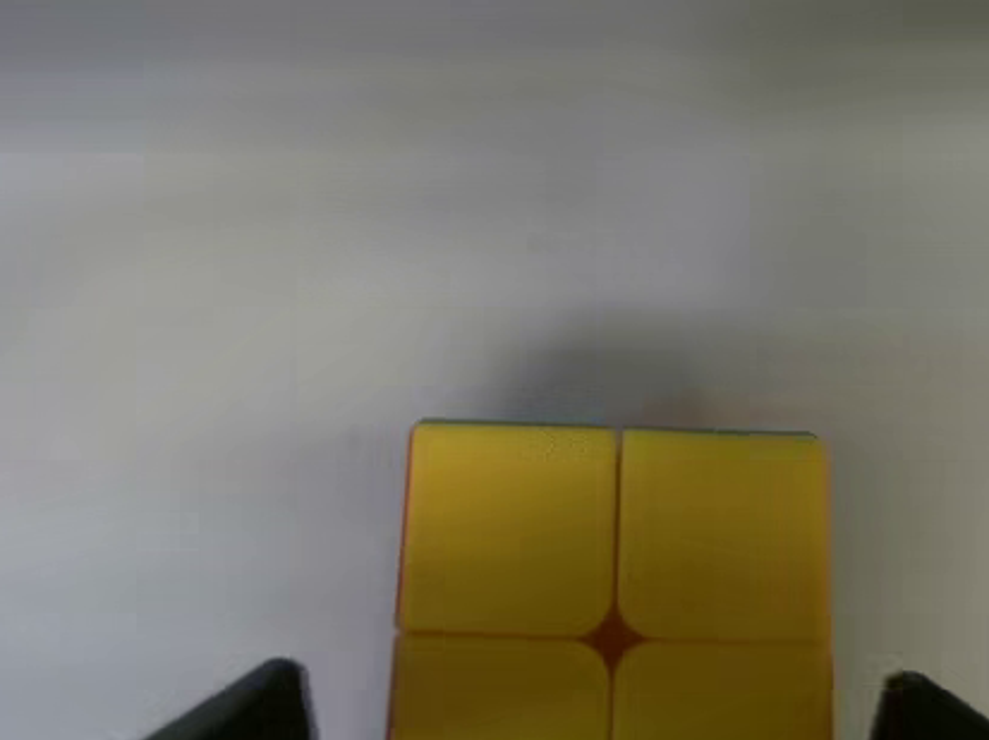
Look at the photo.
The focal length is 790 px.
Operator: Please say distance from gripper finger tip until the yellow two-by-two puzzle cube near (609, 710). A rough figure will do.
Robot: 1cm.
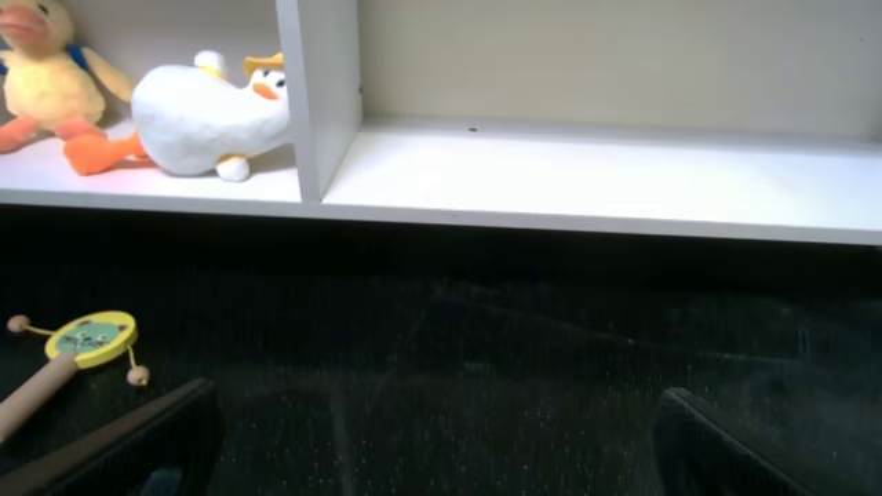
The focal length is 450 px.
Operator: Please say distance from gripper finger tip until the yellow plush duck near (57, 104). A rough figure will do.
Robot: 43cm.
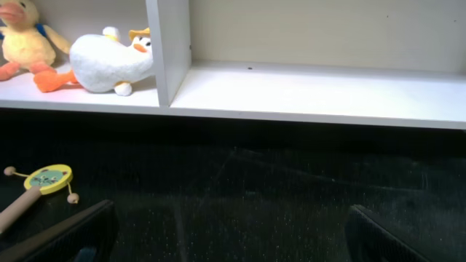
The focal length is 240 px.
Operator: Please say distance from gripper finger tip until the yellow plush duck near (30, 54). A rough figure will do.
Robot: 43cm.
